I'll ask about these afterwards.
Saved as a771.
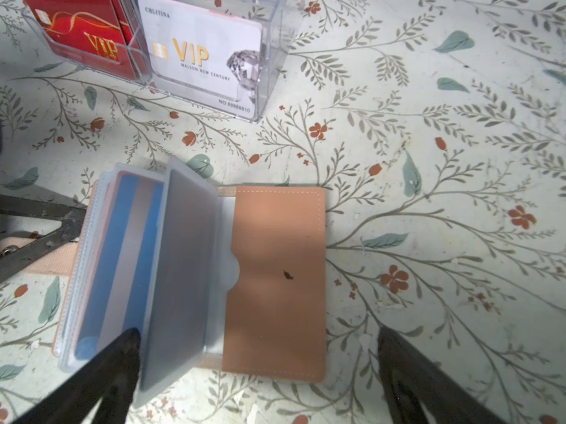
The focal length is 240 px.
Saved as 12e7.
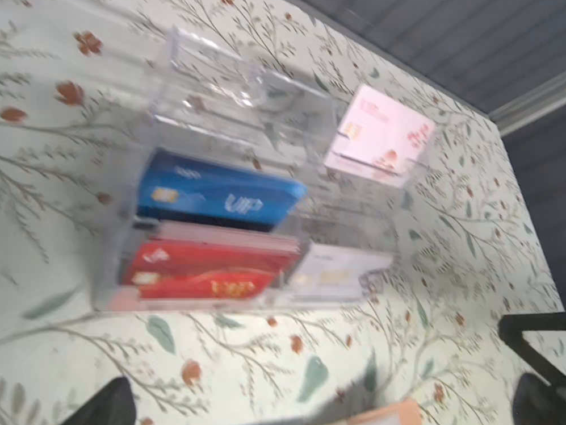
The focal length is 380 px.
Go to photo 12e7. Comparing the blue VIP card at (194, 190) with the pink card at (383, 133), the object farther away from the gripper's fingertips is the pink card.
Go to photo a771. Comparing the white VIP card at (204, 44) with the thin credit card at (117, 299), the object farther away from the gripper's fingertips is the white VIP card.
